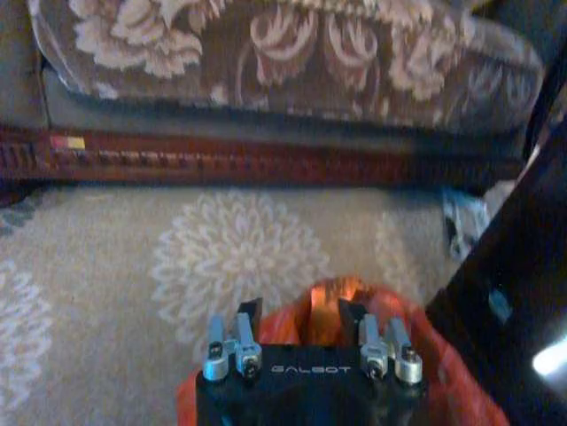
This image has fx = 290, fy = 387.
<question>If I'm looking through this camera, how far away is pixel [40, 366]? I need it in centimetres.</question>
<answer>That's 47.0cm.</answer>
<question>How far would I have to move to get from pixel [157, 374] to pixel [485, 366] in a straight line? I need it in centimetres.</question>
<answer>Just about 68.3cm.</answer>
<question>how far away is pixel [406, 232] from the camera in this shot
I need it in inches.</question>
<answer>I'd estimate 38.2in.</answer>
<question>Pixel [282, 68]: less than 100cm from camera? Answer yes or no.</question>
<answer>yes</answer>
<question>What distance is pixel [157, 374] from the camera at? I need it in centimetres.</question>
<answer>I'd say 50.9cm.</answer>
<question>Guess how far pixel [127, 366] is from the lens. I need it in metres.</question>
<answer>It's 0.502m away.</answer>
